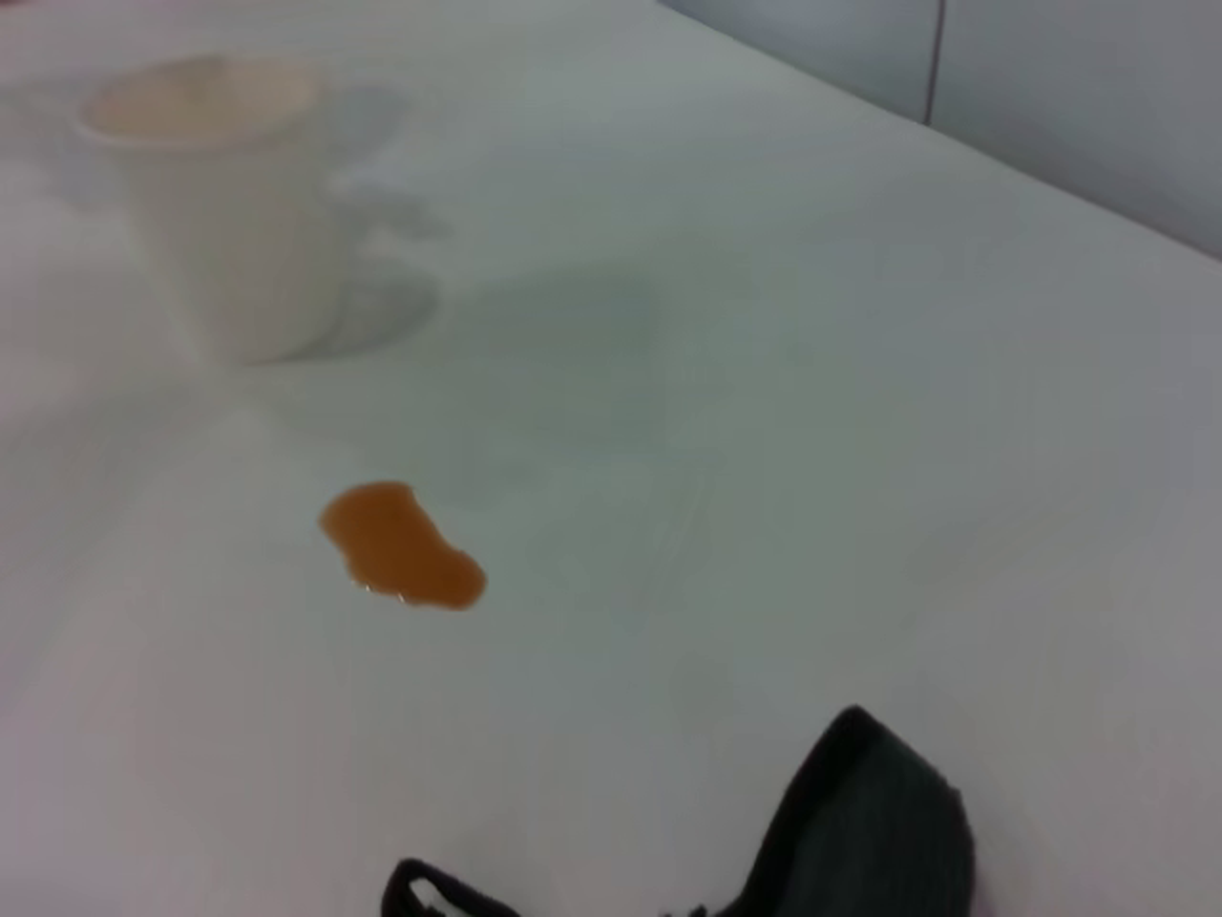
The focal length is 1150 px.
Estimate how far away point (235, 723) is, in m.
0.27
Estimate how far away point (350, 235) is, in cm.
45.7
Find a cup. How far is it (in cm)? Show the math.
Position in the image: (220, 201)
Opposite edges: (145, 247), (325, 152)
Apparent span = sqrt((325 - 145)^2 + (247 - 152)^2) = 204 px
True span: about 6.3 cm
Depth = focal length * true span / apparent span = 1150 * 6.3 / 204 = 35.5 cm
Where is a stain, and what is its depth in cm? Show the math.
Position in the image: (401, 545)
Opposite edges: (363, 588), (434, 524)
Apparent span = sqrt((434 - 363)^2 + (588 - 524)^2) = 96 px
True span: about 2.7 cm
Depth = focal length * true span / apparent span = 1150 * 2.7 / 96 = 32.3 cm
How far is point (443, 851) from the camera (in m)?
0.24
